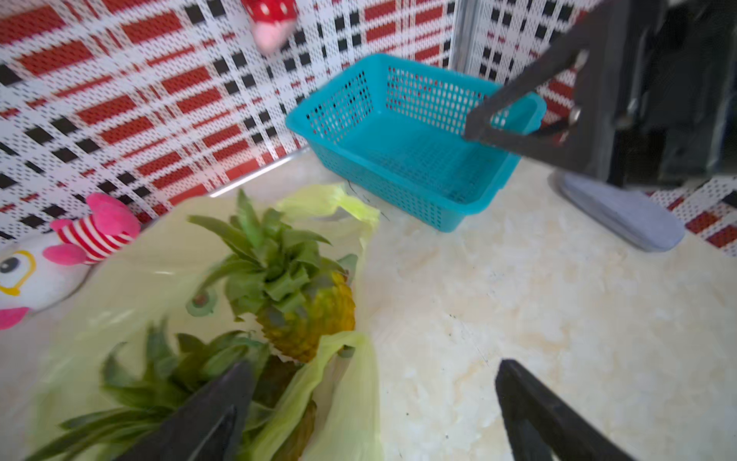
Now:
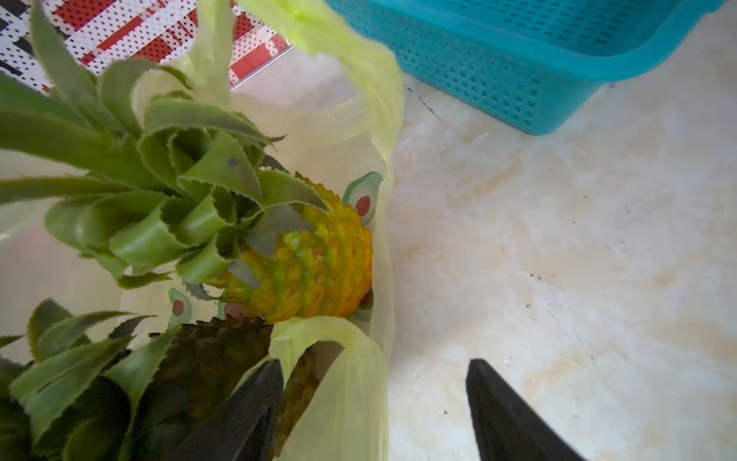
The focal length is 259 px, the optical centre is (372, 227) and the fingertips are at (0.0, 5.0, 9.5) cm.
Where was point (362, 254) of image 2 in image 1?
[350, 305]
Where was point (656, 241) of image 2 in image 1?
[509, 290]
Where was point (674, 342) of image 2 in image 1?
[523, 346]
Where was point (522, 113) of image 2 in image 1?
[435, 221]
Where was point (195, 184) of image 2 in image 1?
[300, 263]
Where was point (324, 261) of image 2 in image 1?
[335, 306]
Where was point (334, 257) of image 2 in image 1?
[339, 305]
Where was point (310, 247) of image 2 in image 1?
[329, 297]
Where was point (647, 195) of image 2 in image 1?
[502, 266]
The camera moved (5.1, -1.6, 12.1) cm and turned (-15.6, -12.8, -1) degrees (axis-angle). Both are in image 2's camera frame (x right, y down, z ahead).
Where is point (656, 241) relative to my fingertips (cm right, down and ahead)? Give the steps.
In image 1: (509, 290)
Lens distortion: small
Corrected for the turn = (509, 290) rotated by (15.6, 12.8, 1) degrees = (588, 225)
Parallax in x = 588 - 656 = -68 px
Pixels from centre = 588 - 372 = 216 px
Depth = (focal length · move right - pixels from centre · move ahead) / parallax = (259 · 5.1 - 216 · 12.1) / (-68) = (1320.9 - 2613.6) / (-68) = -1292.7 / (-68) = 19.0 cm
Right of the camera = (x - centre x) · depth / focal length = (656 - 372) · 19.0 / 259 = 20.8 cm
Down from the camera = (y - centre y) · depth / focal length = (241 - 227) · 19.0 / 259 = 1.0 cm
From the fingertips = (right, down, depth) - fingertips = (20.8, 1.0, 19.0) - (0.0, 5.0, 9.5) = (20.8, -4.0, 9.5) cm
Would the fingertips close on that exact spot? no
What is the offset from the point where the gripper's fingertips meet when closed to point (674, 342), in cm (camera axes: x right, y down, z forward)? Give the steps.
In image 1: (523, 346)
Lens distortion: small
Corrected for the turn = (523, 346) rotated by (15.6, 12.8, 1) degrees = (592, 284)
Parallax in x = 592 - 674 = -82 px
Pixels from centre = 592 - 372 = 220 px
Depth = (focal length · move right - pixels from centre · move ahead) / parallax = (259 · 5.1 - 220 · 12.1) / (-82) = (1320.9 - 2662) / (-82) = -1341.1 / (-82) = 16.4 cm
Right of the camera ≈ 19.2 cm
Down from the camera ≈ 6.8 cm
From the fingertips = (right, down, depth) - fingertips = (19.2, 6.8, 16.4) - (0.0, 5.0, 9.5) = (19.2, 1.8, 6.9) cm
Would the fingertips close on that exact spot? no
